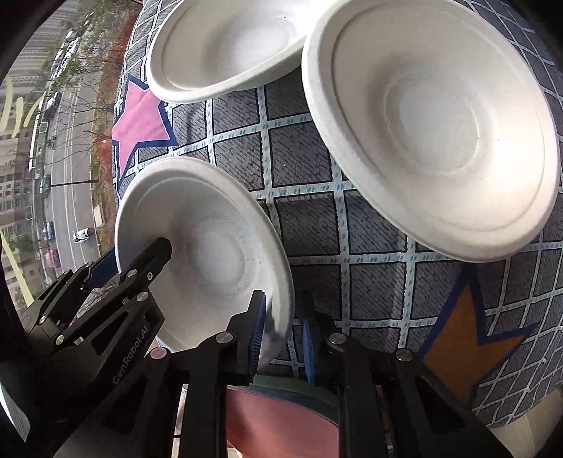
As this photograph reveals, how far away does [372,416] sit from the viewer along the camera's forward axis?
3.9 cm

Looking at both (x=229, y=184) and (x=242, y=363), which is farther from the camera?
(x=229, y=184)

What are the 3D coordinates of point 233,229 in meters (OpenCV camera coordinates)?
(-0.035, -0.007, 0.151)

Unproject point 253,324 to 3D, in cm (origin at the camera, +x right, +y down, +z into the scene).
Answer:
(-1.2, 3.5, 8.5)

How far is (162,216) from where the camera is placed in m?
0.14

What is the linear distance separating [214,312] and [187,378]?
0.10 meters

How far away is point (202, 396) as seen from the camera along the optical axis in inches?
1.74

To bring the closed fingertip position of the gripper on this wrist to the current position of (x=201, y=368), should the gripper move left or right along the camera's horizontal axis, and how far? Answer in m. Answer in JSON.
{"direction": "left", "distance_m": 0.026}

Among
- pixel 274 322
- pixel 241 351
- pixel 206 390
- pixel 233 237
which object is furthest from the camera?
pixel 233 237

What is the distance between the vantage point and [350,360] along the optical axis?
0.203 feet

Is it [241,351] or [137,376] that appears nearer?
[137,376]

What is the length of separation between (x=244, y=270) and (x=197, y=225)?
0.05 m

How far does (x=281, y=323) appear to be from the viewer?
0.10 metres

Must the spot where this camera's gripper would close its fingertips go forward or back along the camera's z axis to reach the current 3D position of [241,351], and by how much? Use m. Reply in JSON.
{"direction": "back", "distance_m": 0.060}

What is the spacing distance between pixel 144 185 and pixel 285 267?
9.8 centimetres

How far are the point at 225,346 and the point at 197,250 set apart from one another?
0.355 feet

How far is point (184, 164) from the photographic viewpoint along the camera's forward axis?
9.6 cm

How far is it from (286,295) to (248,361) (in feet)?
0.14

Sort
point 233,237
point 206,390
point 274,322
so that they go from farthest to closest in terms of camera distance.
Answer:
point 233,237 > point 274,322 > point 206,390

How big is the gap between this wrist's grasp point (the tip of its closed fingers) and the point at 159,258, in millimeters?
92

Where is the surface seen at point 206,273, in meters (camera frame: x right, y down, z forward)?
(-0.060, 0.027, 0.163)

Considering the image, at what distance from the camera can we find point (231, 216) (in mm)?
146

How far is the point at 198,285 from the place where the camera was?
163 millimetres

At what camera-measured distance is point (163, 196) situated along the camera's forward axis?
0.13m

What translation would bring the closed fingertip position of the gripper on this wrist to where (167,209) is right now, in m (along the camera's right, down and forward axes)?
(-0.083, -0.057, 0.010)

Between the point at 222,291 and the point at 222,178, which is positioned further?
the point at 222,291
